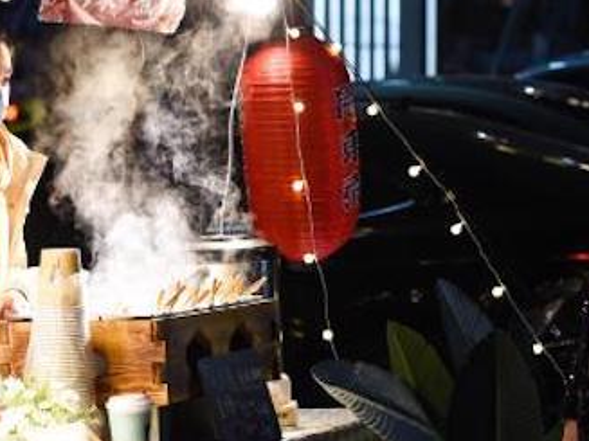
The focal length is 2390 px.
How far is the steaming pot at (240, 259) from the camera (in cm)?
766.0
